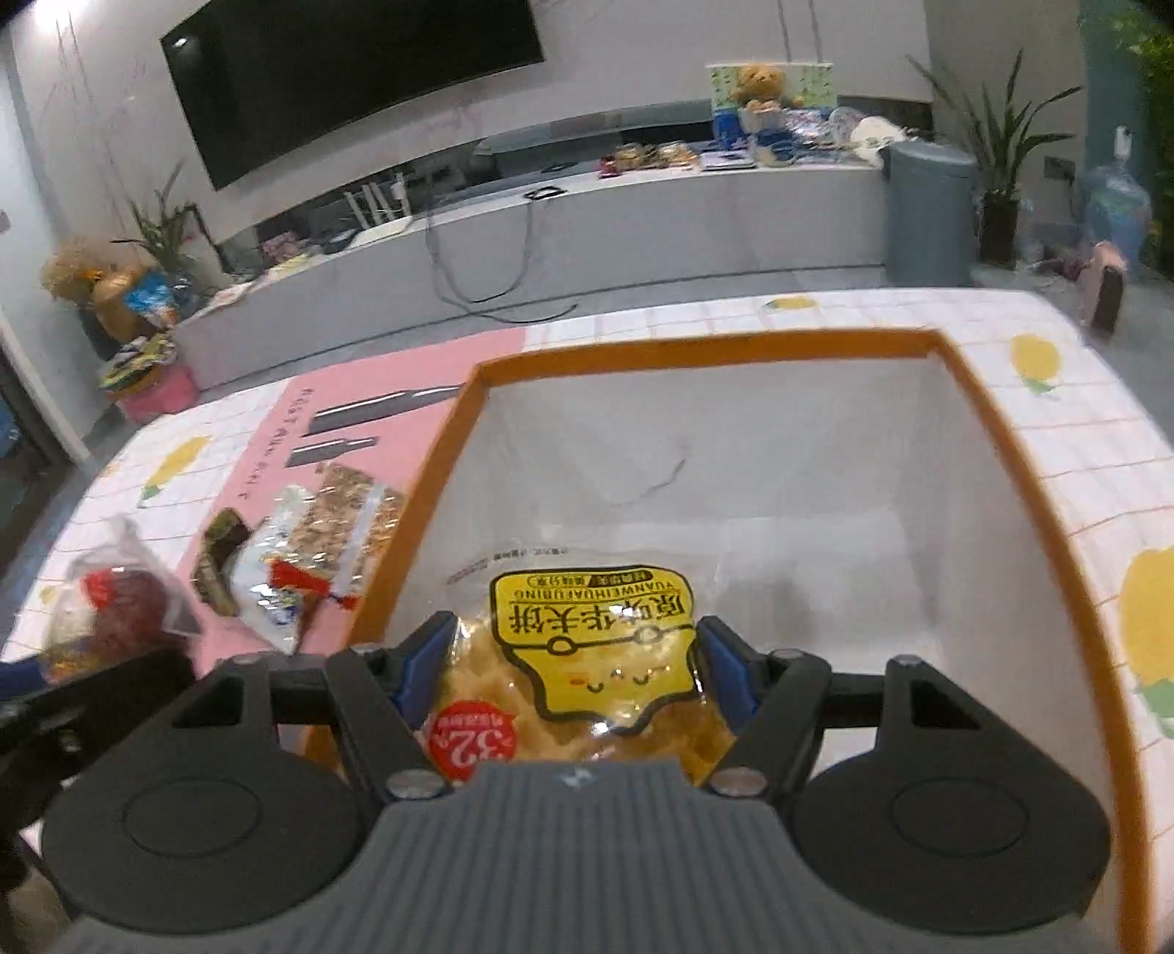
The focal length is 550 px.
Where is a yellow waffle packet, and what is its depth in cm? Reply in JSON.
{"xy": [595, 646], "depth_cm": 11.8}
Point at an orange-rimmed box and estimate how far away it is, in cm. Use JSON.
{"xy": [734, 346], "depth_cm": 21.5}
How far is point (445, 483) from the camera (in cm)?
20.7
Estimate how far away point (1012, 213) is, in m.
1.074
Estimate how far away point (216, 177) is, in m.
1.303
